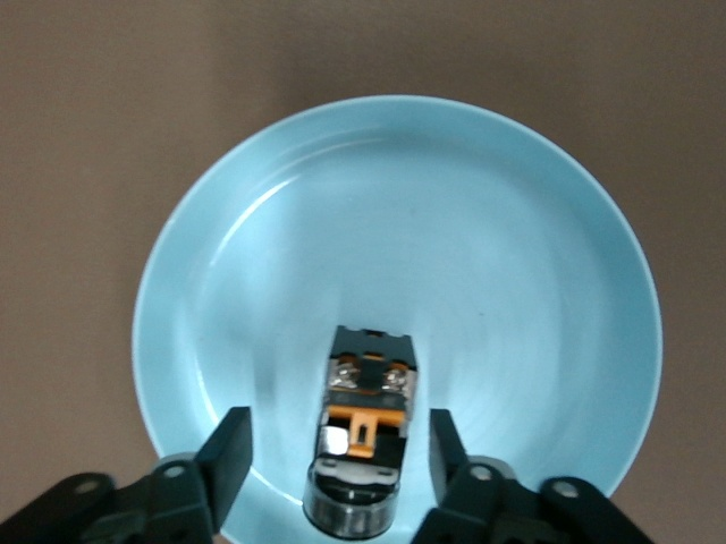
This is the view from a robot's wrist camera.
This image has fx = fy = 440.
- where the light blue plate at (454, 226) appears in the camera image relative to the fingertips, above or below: Above.
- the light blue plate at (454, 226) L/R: Right.
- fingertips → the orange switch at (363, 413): 3.3cm.
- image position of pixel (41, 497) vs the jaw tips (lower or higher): Lower.
